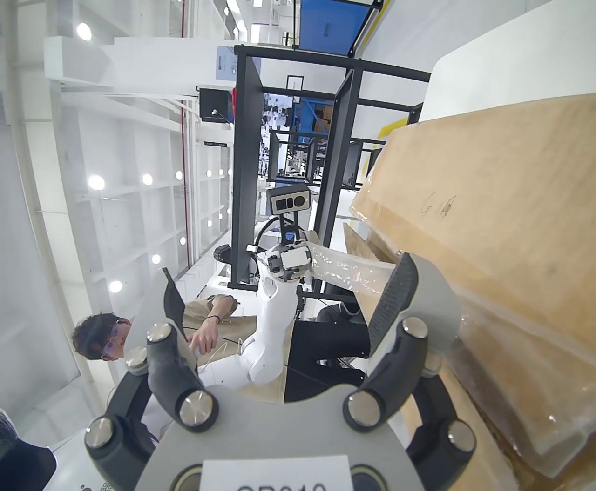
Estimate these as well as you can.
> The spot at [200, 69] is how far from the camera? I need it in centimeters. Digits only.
287.8
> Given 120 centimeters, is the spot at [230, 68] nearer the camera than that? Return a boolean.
False
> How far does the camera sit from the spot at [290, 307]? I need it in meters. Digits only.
0.494
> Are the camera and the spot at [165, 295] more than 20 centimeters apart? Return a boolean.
False
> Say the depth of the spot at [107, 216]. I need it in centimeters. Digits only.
357.9
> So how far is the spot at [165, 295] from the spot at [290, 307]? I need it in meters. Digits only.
0.416
